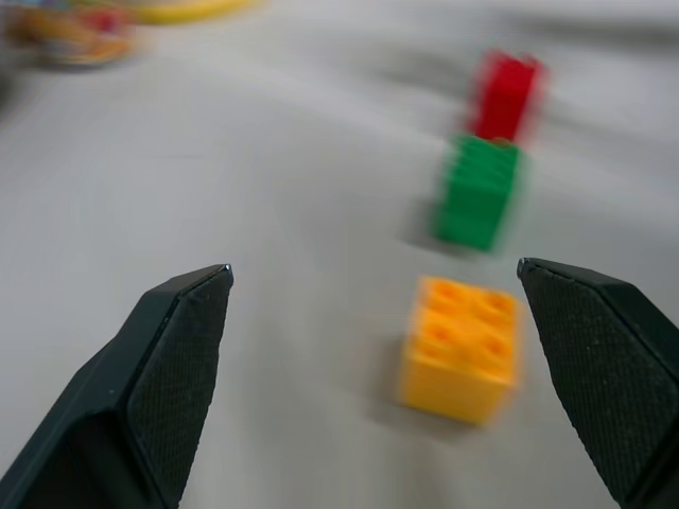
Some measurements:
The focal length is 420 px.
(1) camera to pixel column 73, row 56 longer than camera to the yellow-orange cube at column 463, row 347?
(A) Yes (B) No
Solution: A
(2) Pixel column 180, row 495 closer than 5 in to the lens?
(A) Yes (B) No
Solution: A
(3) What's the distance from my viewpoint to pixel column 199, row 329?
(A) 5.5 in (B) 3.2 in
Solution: B
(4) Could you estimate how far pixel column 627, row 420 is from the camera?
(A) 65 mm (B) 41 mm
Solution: A
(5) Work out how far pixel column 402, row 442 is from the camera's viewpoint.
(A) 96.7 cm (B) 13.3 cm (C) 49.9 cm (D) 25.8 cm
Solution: B
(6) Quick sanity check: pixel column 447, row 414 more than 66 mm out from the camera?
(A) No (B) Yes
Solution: B
